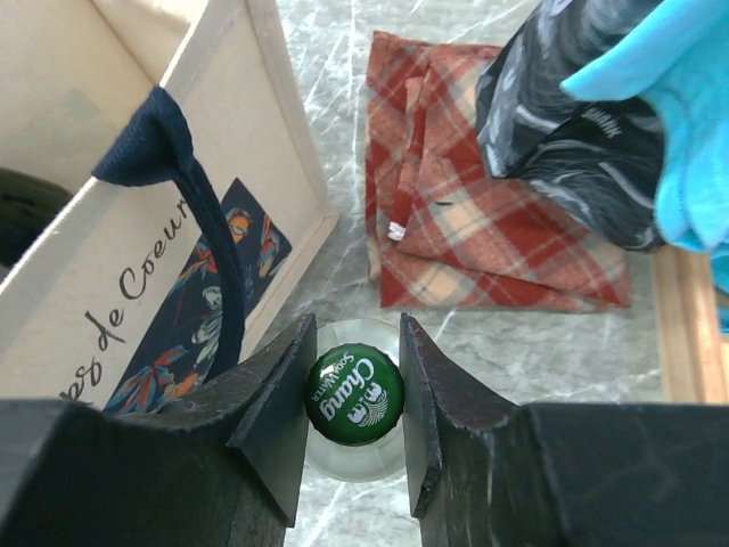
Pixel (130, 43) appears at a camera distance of 27.2cm.
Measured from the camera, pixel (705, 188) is 20.4cm away.
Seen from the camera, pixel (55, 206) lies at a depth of 24.3cm.
